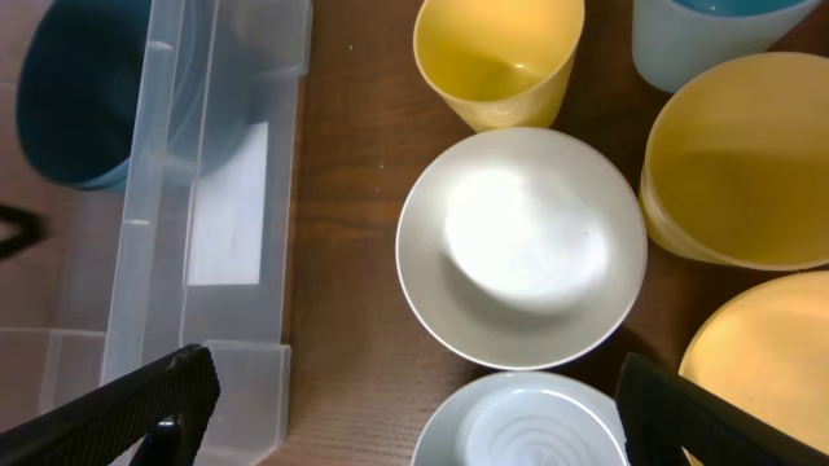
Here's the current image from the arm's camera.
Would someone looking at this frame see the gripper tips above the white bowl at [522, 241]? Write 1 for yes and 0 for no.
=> 0.
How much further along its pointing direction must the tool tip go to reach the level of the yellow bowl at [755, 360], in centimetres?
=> For the fingertips to be even with the yellow bowl at [755, 360], the arm must advance 8.5 centimetres.
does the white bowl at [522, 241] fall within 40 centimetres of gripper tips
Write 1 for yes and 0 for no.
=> 1
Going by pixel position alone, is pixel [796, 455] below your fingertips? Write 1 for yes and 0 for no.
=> 1.
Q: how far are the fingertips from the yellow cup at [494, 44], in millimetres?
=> Distance from the claw tips to the yellow cup at [494, 44] is estimated at 213 millimetres.
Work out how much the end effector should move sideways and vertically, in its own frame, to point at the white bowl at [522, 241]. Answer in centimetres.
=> The alignment correction needed for the white bowl at [522, 241] in the gripper frame is 6.4 centimetres right and 3.6 centimetres down.
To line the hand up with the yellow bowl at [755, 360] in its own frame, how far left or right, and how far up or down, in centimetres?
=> The sideways and vertical offset from the gripper's axis to the yellow bowl at [755, 360] is 16.5 centimetres right and 6.8 centimetres down.
